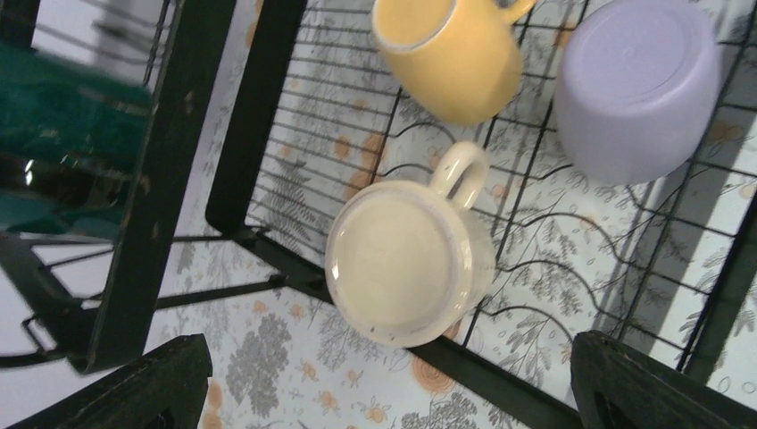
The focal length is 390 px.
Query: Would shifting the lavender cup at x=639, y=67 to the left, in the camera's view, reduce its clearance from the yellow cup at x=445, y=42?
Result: Yes
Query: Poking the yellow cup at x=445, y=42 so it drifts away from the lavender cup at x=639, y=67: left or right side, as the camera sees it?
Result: Right
